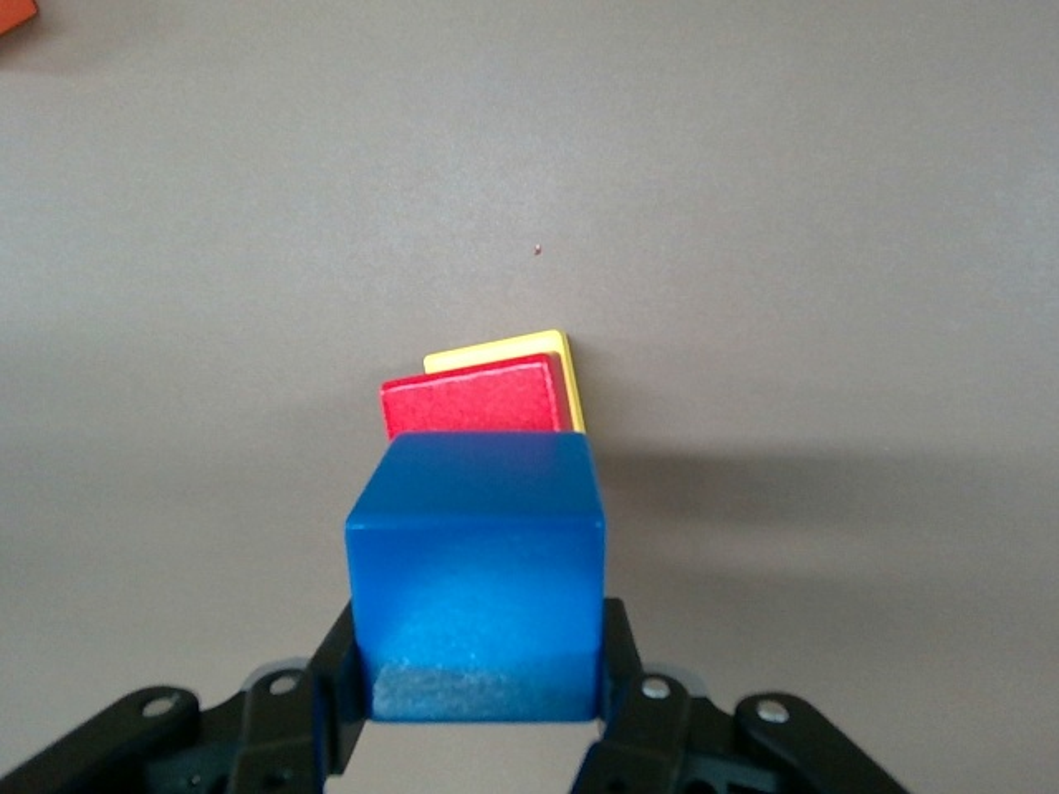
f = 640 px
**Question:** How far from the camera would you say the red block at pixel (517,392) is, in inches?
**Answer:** 7.0 in.

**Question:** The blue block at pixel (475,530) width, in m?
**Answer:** 0.050 m.

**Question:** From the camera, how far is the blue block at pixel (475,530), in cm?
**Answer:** 12.4 cm.

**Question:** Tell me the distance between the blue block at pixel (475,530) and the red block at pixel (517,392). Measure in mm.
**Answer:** 61 mm.

